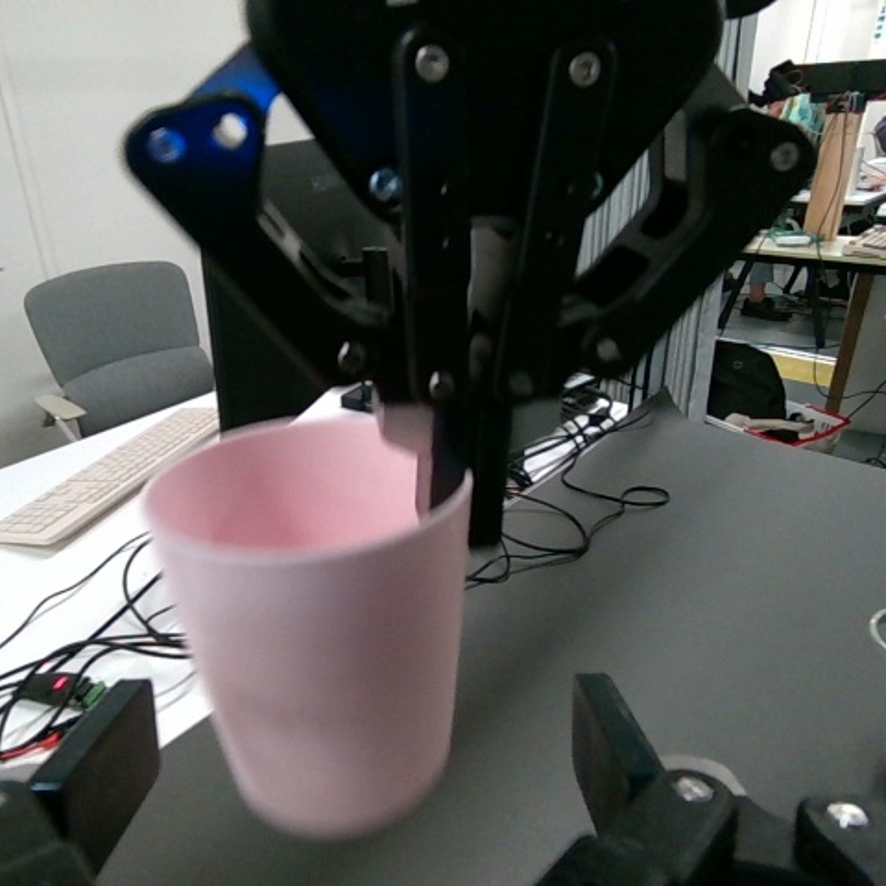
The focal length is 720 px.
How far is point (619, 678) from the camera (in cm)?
66.9
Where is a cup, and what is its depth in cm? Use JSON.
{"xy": [318, 630], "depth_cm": 16.1}
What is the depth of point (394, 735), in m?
0.183
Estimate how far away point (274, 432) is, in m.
0.221
